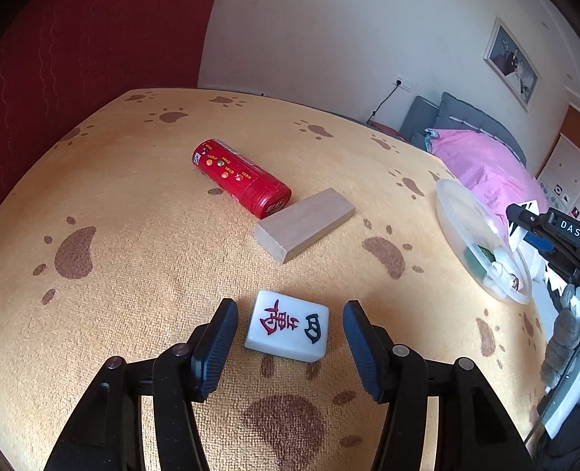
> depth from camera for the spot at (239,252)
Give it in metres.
0.152 metres
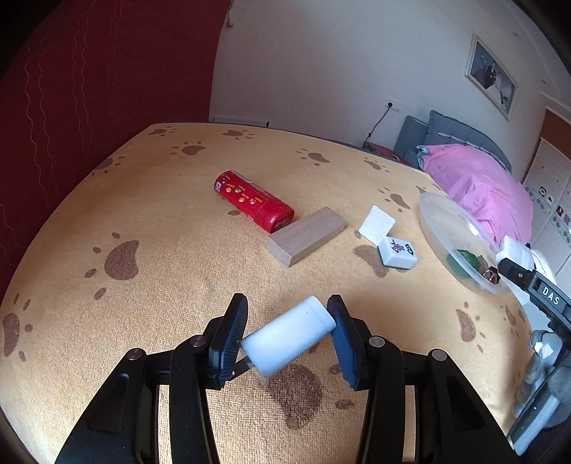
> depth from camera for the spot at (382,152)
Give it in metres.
1.364 metres
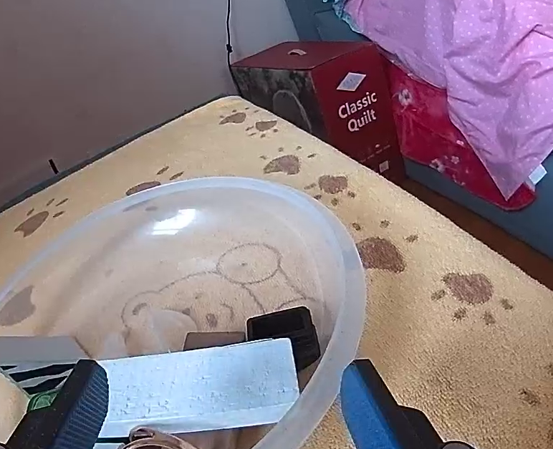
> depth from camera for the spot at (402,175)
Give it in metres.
1.484 metres
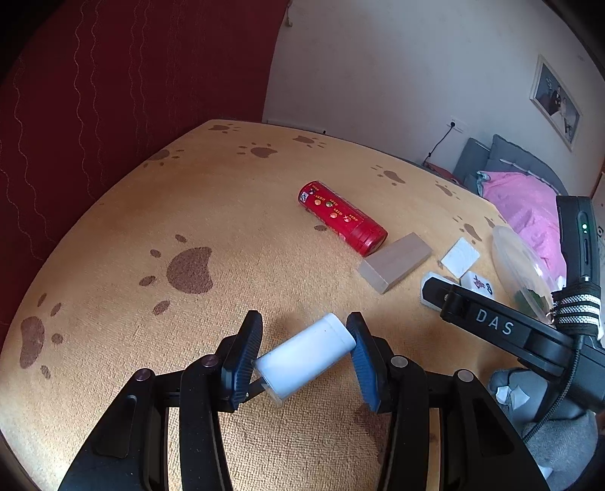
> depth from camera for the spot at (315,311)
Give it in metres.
0.154 metres
